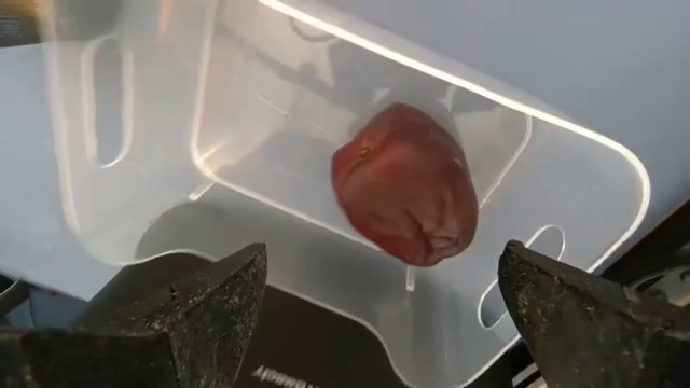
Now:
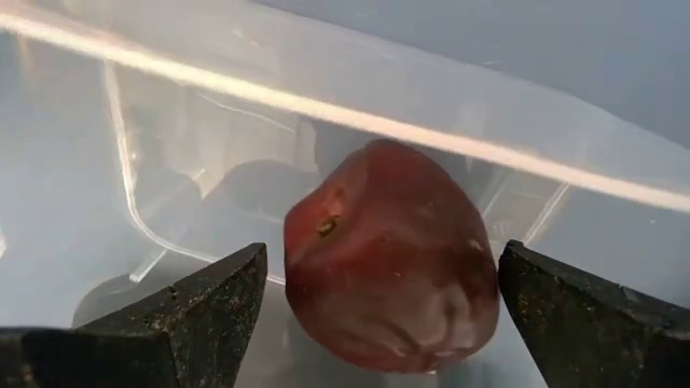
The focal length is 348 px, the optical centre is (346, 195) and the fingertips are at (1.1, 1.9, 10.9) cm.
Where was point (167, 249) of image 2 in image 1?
[215, 181]
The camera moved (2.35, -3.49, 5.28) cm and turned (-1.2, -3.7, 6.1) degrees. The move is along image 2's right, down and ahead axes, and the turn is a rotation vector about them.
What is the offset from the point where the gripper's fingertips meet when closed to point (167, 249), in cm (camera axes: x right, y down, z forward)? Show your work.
Same point in image 1: (215, 181)
Lens distortion: small
With the camera's turn undone = (215, 181) rotated by (1.2, 3.7, -6.1) degrees = (239, 187)
Disparity in x = 239 - 167 = 72 px
Pixels from centre = 239 - 346 = -107 px
Depth = (focal length · move right - pixels from centre · move ahead) / disparity = (348 · 2.35 - (-107) · 5.28) / 72 = (817.8 - (-564.96)) / 72 = 1382.76 / 72 = 19.2 cm
Right of the camera = (x - centre x) · depth / focal length = (167 - 346) · 19.2 / 348 = -9.9 cm
Down from the camera = (y - centre y) · depth / focal length = (249 - 195) · 19.2 / 348 = 3.0 cm
Offset = (right, down, depth) - fingertips = (-9.9, 3.0, 19.2) - (1.1, 1.9, 10.9) = (-11.0, 1.1, 8.3) cm
Between the fingers? no
